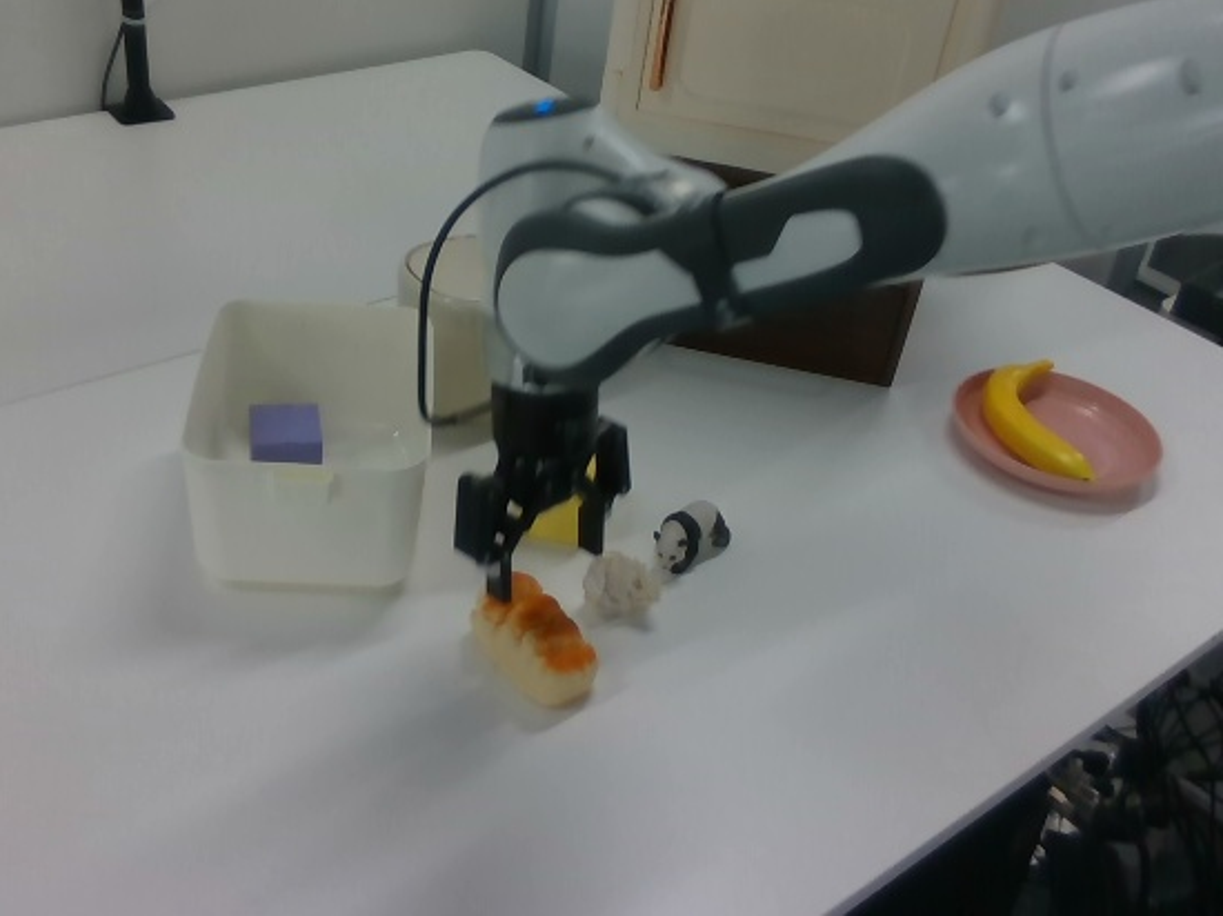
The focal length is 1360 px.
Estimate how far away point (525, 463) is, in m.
0.924
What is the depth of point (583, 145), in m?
0.813
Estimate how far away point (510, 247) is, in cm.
74.8
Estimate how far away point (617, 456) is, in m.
0.985
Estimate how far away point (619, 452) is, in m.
0.985
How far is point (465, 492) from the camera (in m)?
0.917
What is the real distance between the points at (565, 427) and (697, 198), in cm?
19.1
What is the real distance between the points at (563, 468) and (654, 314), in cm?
26.5
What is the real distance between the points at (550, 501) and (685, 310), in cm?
29.0
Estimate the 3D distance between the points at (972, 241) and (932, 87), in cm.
8.1
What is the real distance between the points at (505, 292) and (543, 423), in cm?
17.4
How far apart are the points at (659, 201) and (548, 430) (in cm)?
19.5
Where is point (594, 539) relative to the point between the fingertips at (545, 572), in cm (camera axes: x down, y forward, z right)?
-2.3, 1.5, 3.7
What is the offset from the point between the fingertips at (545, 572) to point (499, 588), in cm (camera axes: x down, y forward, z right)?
0.5, -4.0, -3.4
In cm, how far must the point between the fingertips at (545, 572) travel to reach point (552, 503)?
6.6
